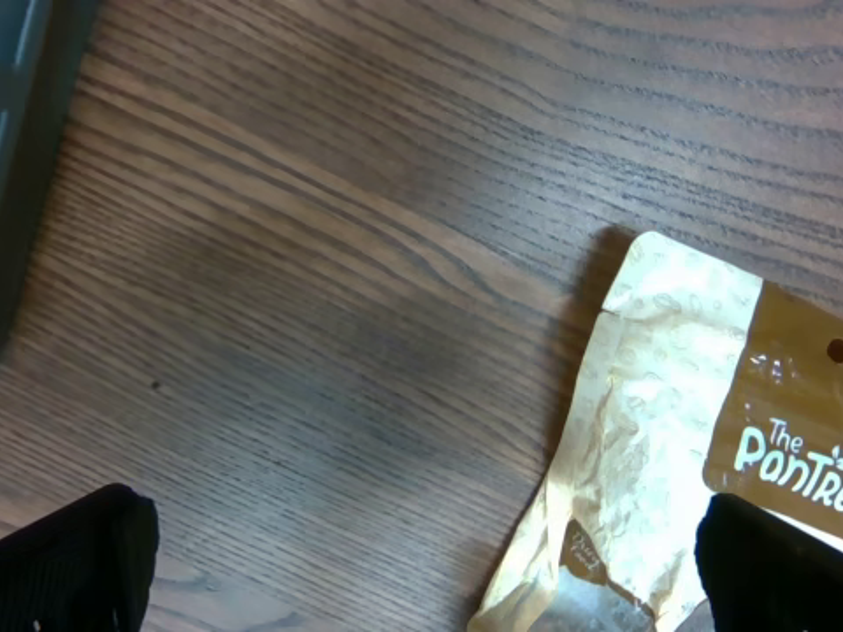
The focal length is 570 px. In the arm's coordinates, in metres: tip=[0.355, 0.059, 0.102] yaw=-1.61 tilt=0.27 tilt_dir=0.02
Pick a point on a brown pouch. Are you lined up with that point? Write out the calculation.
Brown pouch: pixel (747, 401)
Going straight down, the gripper lands at: (422, 355)
Offset right in the image ~ 0.099 m
Offset up in the image ~ -0.005 m
Image right, in the arm's axes = (cos(yaw), sin(yaw)) = (cos(-1.61), sin(-1.61)) = (-0.039, -0.999)
Image up, in the arm's axes = (-sin(yaw), cos(yaw)) = (0.999, -0.039)
Move = offset right * image right + offset up * image up = 0.099 * (-0.039, -0.999) + (-0.005) * (0.999, -0.039) = (-0.009, -0.099) m
New position = tip + move = (0.355, 0.059) + (-0.009, -0.099) = (0.346, -0.040) m
Distance to move = sqrt((-0.009)**2 + (-0.099)**2) = 0.099 m
Lined up (within 0.02 m)? 0.099 >= 0.02, so no
